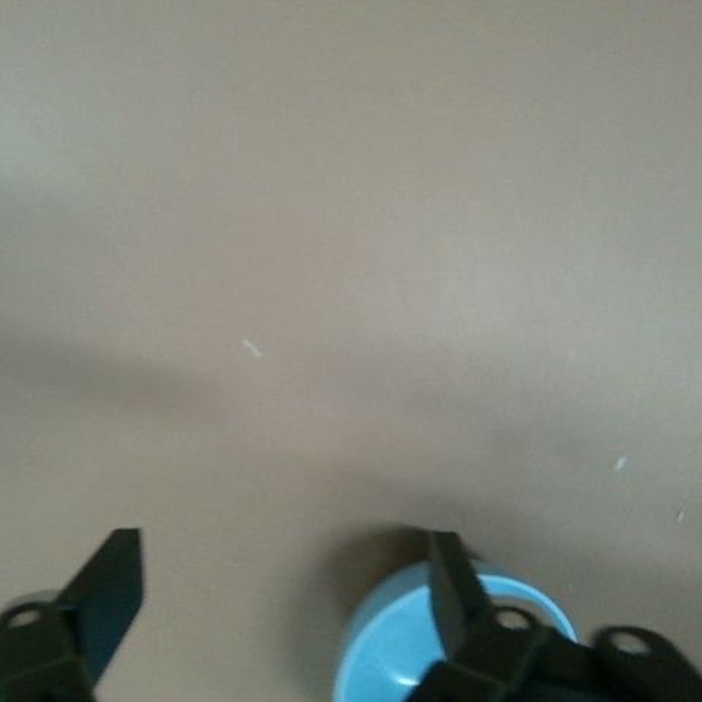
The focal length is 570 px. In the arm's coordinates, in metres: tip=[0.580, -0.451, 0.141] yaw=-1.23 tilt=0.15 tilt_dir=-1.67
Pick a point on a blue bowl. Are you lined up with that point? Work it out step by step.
Blue bowl: pixel (392, 639)
Where the gripper would land: (264, 428)
Error right in the image ≈ 0.068 m
Error up in the image ≈ -0.127 m
Image right, in the arm's axes = (cos(yaw), sin(yaw)) = (cos(-1.23), sin(-1.23)) = (0.334, -0.942)
Image up, in the arm's axes = (-sin(yaw), cos(yaw)) = (0.942, 0.334)
Move = error right × image right + error up × image up = 0.068 × (0.334, -0.942) + (-0.127) × (0.942, 0.334) = (-0.097, -0.106) m
Goal = tip + move = (0.580, -0.451) + (-0.097, -0.106) = (0.483, -0.557) m
Distance to move = √((-0.097)² + (-0.106)²) = 0.144 m
Lined up (within 0.02 m)? 0.144 ≥ 0.02, so no
